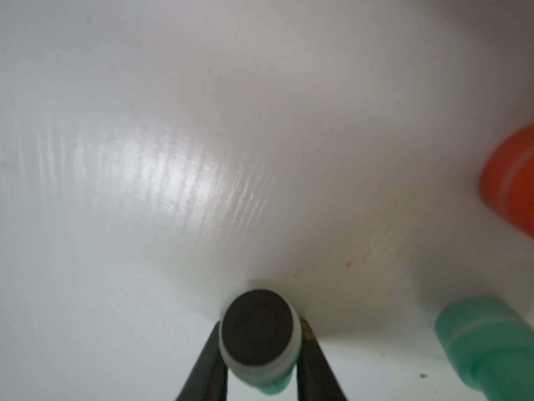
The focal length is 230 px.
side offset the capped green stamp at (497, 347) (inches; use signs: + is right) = 2.8
